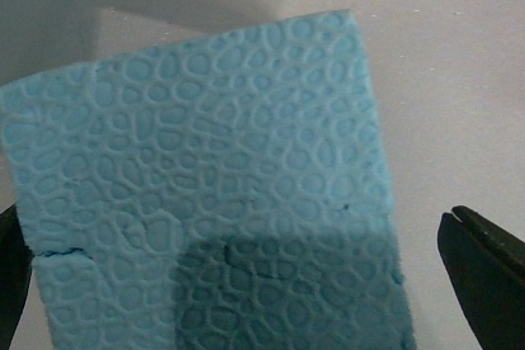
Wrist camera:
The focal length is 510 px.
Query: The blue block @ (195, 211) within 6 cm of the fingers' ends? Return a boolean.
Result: True
